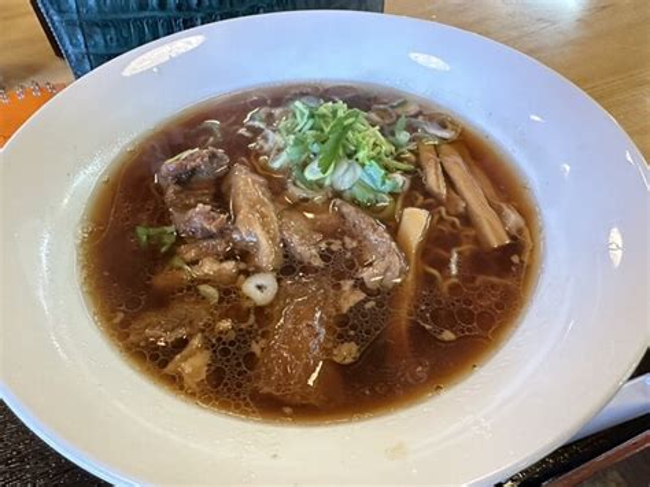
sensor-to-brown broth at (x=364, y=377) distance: 16.3 inches.
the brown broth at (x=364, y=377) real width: 7.5 inches.
